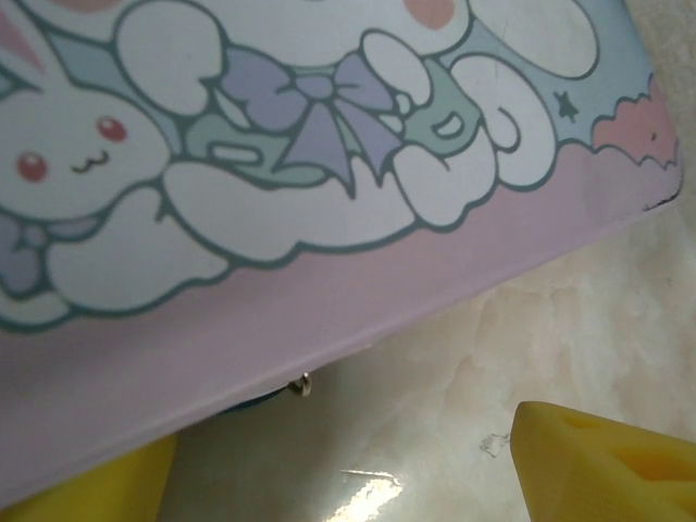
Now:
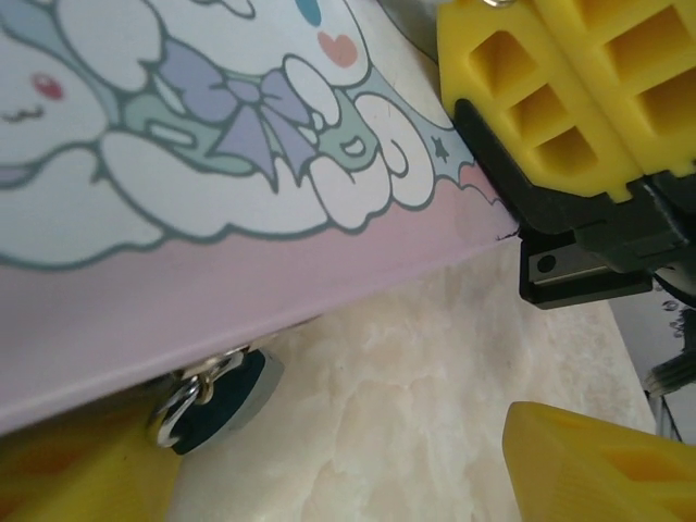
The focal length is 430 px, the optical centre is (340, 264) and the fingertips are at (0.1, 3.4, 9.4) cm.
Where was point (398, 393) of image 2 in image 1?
[538, 300]
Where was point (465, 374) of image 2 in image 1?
[615, 287]
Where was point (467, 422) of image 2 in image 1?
[616, 336]
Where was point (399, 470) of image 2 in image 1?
[540, 372]
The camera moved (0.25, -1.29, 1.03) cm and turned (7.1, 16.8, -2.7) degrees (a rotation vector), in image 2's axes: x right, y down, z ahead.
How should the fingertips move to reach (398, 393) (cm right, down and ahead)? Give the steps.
In image 1: (538, 300)
Lens distortion: small
Without the rotation = (538, 300) rotated by (-7.1, -16.8, 2.7) degrees = (399, 355)
Shift in y = 355 - 393 = -38 px
Pixels from centre = 355 - 264 = 91 px
Depth = (focal length * move down - pixels from centre * move ahead) / shift = (430 * (-1.29) - 91 * 1.03) / (-38) = (-554.7 - 93.73) / (-38) = -648.43 / (-38) = 17.1 cm
Right of the camera = (x - centre x) * depth / focal length = (398 - 340) * 17.1 / 430 = 2.3 cm
Down from the camera = (y - centre y) * depth / focal length = (393 - 264) * 17.1 / 430 = 5.1 cm
From the fingertips = (right, down, depth) - fingertips = (2.3, 5.1, 17.1) - (0.1, 3.4, 9.4) = (2.2, 1.7, 7.7) cm
Would the fingertips close on that exact spot? no
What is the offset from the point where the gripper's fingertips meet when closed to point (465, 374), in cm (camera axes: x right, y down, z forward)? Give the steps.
In image 1: (615, 287)
Lens distortion: small
Without the rotation = (615, 287) rotated by (-7.1, -16.8, 2.7) degrees = (462, 344)
Shift in y = 344 - 374 = -30 px
Pixels from centre = 344 - 264 = 80 px
Depth = (focal length * move down - pixels from centre * move ahead) / shift = (430 * (-1.29) - 80 * 1.03) / (-30) = (-554.7 - 82.4) / (-30) = -637.1 / (-30) = 21.2 cm
Right of the camera = (x - centre x) * depth / focal length = (465 - 340) * 21.2 / 430 = 6.2 cm
Down from the camera = (y - centre y) * depth / focal length = (374 - 264) * 21.2 / 430 = 5.4 cm
From the fingertips = (right, down, depth) - fingertips = (6.2, 5.4, 21.2) - (0.1, 3.4, 9.4) = (6.1, 2.0, 11.8) cm
Would the fingertips close on that exact spot? no
